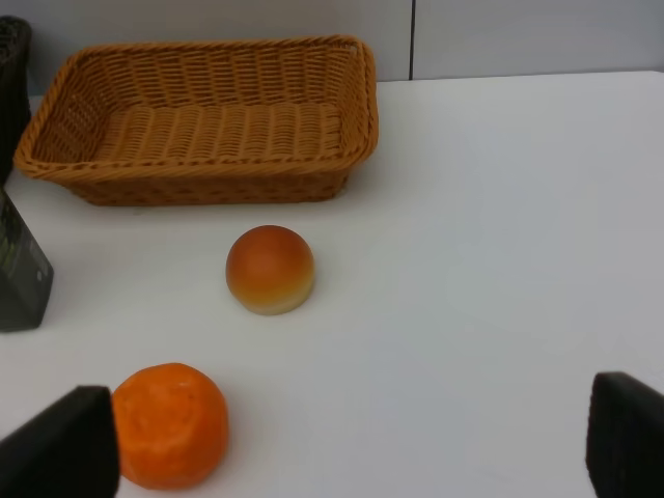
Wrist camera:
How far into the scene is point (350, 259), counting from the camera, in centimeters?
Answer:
Roughly 51.1 centimeters.
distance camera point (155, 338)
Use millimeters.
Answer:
Roughly 468 millimeters.
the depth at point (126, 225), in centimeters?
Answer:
About 55.3 centimeters from the camera.
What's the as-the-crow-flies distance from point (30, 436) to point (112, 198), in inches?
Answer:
I'd say 19.1 inches.
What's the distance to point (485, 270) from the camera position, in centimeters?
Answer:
I'd say 49.5 centimeters.
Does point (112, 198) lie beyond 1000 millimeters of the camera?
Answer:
No.
